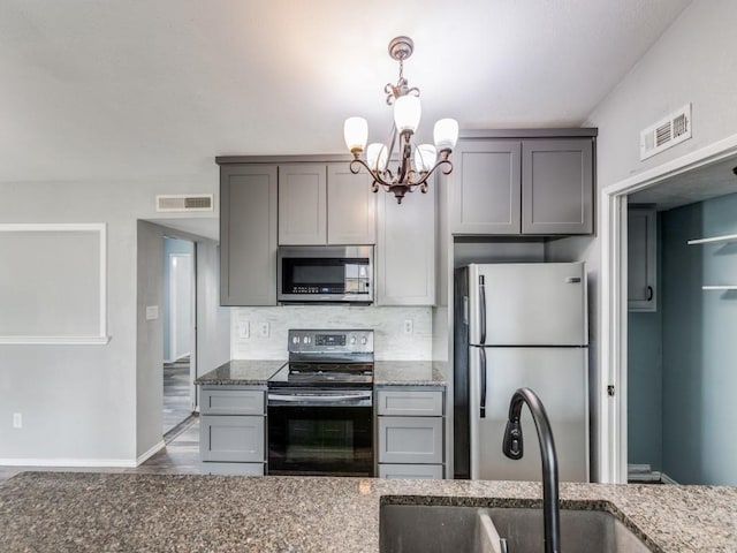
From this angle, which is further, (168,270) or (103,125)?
(168,270)

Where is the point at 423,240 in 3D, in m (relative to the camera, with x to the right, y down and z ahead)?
(0.39, -0.26, 2.62)

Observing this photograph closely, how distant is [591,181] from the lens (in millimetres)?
2299

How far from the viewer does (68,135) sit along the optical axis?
234 cm

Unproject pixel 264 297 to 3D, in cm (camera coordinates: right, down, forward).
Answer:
(-75, 15, 265)

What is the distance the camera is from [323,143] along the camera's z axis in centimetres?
248

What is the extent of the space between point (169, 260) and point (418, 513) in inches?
247

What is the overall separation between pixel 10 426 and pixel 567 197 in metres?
4.79

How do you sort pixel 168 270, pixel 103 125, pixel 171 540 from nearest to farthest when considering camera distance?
1. pixel 171 540
2. pixel 103 125
3. pixel 168 270

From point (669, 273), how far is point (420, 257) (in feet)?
6.44

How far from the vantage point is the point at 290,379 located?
2408 millimetres

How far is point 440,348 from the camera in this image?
269 cm

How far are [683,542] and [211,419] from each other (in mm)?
2342

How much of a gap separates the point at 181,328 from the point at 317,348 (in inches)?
207

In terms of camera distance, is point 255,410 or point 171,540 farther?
point 255,410

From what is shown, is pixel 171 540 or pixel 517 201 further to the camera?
pixel 517 201

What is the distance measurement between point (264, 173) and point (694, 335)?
3288 millimetres

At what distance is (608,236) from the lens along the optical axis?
2125 mm

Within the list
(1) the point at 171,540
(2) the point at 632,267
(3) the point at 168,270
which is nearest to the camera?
(1) the point at 171,540

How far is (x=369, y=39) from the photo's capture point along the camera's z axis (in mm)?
1505

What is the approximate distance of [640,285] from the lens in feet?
8.90

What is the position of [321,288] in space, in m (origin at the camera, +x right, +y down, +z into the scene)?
(-0.33, 0.09, 2.62)

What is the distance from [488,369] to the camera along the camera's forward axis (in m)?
2.21
